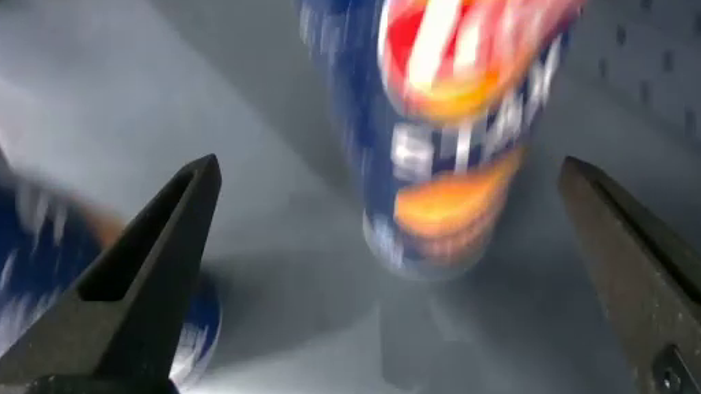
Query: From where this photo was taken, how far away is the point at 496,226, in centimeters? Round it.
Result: 22 cm
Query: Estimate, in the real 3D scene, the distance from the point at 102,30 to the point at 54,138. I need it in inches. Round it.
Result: 4 in
